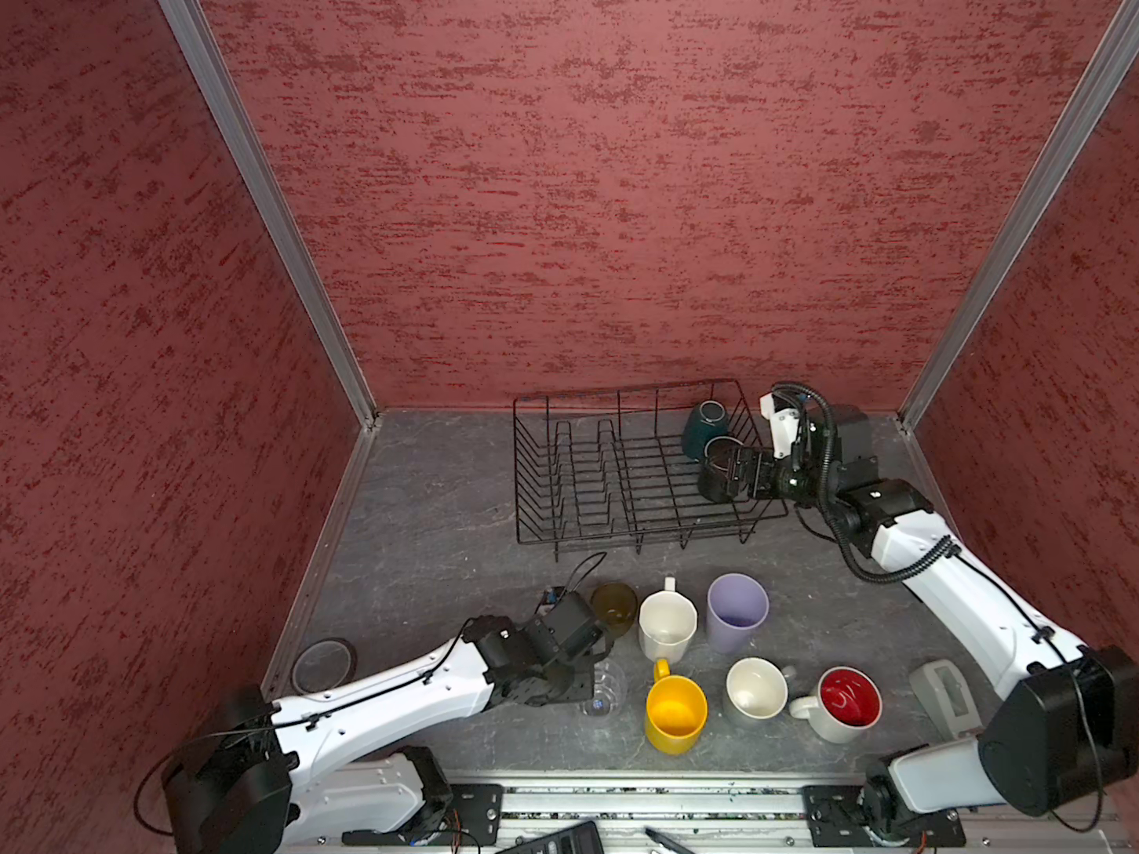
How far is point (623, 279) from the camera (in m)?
1.018
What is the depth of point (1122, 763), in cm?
44.2
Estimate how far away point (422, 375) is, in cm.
120.1
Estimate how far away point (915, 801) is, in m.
0.627
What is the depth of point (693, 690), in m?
0.771
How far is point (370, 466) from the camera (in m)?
1.151
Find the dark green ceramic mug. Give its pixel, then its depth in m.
(710, 420), 1.050 m
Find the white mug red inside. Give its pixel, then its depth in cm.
(846, 703), 83.6 cm
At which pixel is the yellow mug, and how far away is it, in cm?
(676, 707), 83.3 cm
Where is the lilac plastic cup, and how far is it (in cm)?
(736, 603), 85.1 cm
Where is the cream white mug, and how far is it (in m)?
(755, 689), 0.843 m
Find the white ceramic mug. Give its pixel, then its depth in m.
(667, 618), 0.877 m
